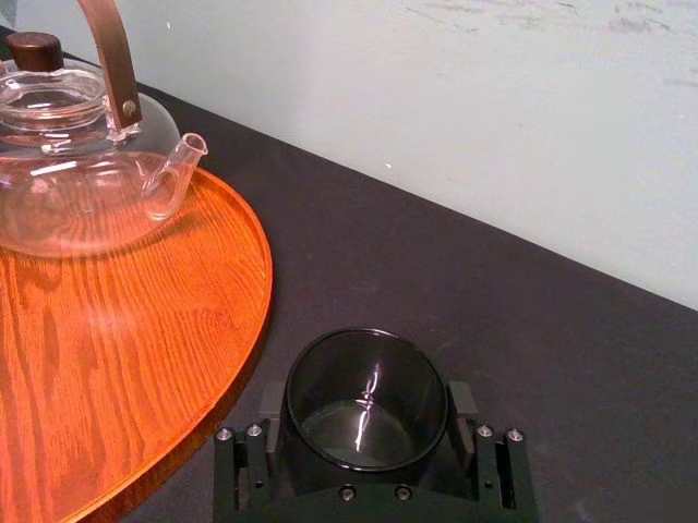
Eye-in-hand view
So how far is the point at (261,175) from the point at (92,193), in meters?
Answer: Measured point to point, the point at (261,175) and the point at (92,193) are 0.166 m apart.
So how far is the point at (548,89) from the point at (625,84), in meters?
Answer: Measured point to point, the point at (548,89) and the point at (625,84) are 0.048 m apart.
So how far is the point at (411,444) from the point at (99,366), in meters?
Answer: Measured point to point, the point at (411,444) and the point at (99,366) are 0.169 m apart.
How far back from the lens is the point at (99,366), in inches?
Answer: The depth of the point at (99,366) is 9.0 in.
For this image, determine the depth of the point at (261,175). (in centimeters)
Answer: The point at (261,175) lies at roughly 40.4 cm from the camera.
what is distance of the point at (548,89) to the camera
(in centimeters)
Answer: From the lens, the point at (548,89) is about 30.8 cm away.
